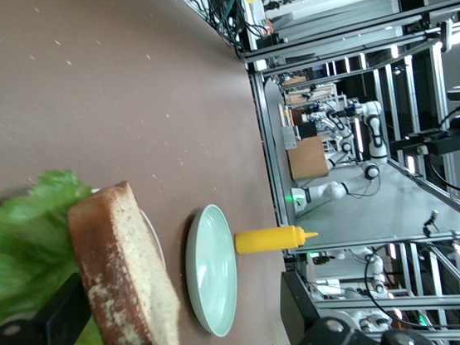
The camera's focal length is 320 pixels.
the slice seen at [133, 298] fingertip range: 4.8 cm
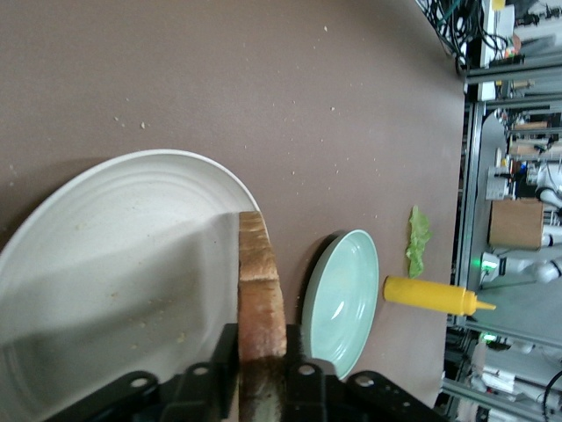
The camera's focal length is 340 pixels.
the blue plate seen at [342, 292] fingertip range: 34.5 cm
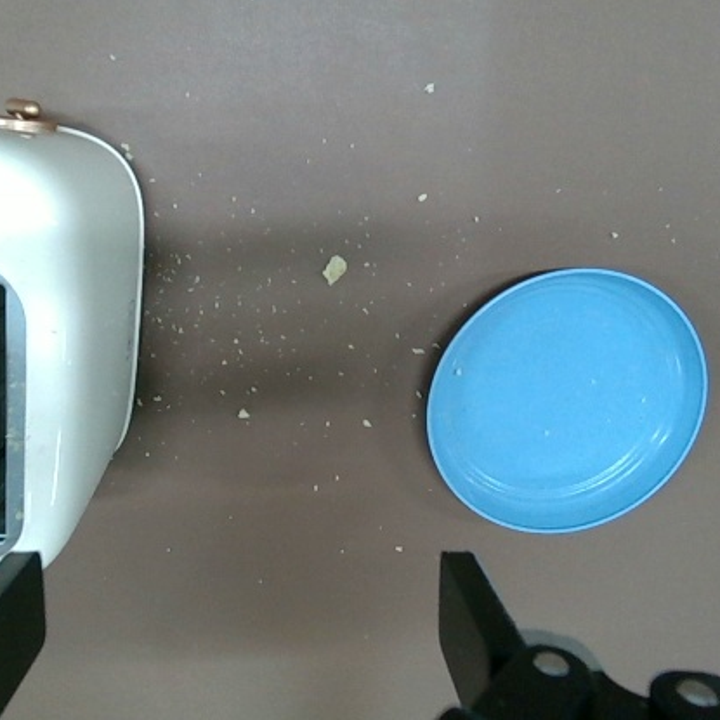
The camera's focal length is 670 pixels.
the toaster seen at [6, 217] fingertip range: 18.8 cm
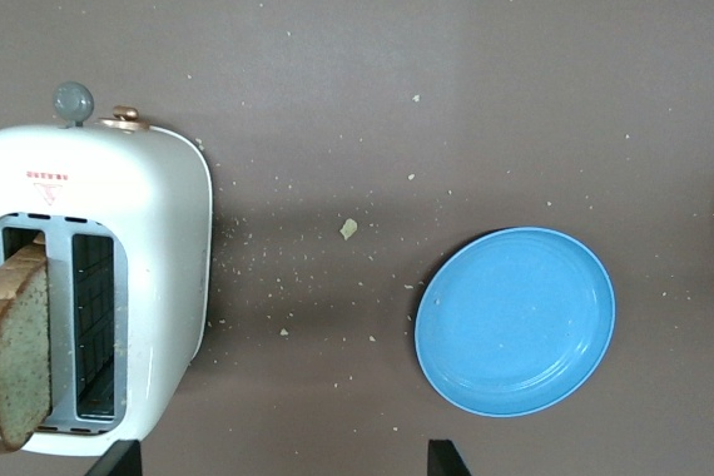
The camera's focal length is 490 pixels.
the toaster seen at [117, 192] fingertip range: 19.4 cm
